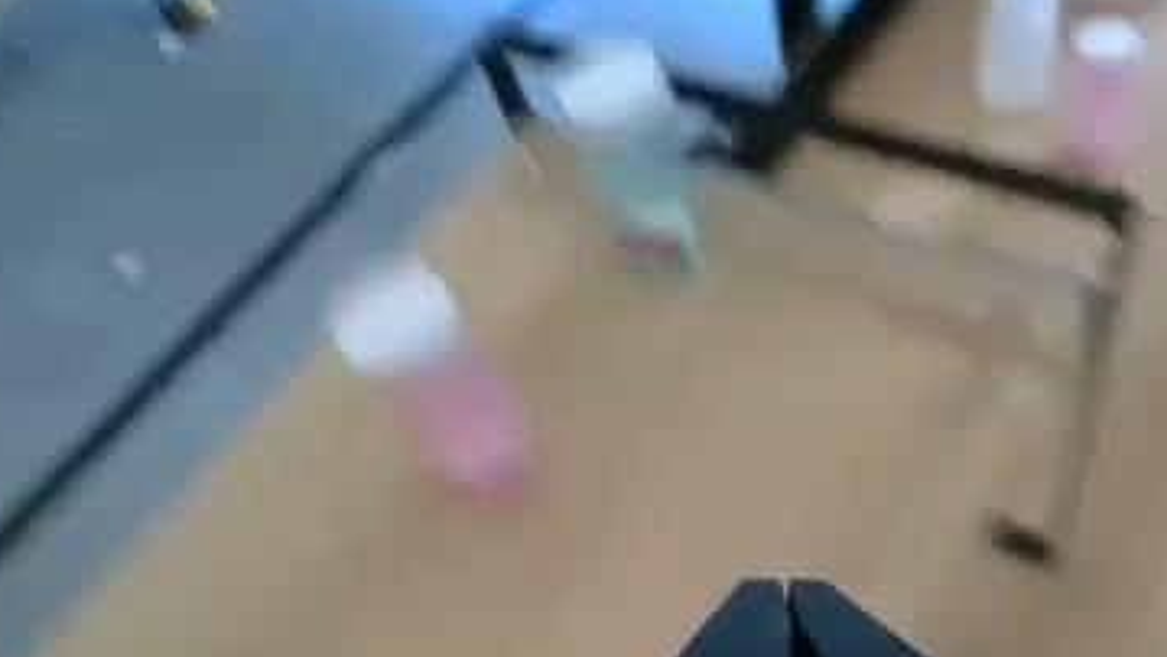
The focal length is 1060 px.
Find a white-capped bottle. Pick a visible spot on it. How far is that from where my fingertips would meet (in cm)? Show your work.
Where the fingertips would meet: at (786, 636), depth: about 11.0 cm
White-capped bottle: at (609, 86), depth: about 26.0 cm
Ahead = object depth - fingertip depth = 26.0 - 11.0 = 15.0 cm
Right of the fingertips: about -3.0 cm
Down from the fingertips: about -11.0 cm
Straight-line distance = sqrt(ahead^2 + right^2 + down^2) = sqrt(15.0^2 + (-3.0)^2 + (-11.0)^2) = 18.8 cm
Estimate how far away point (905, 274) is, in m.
0.289
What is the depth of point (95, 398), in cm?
178.0
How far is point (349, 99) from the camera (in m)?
2.129
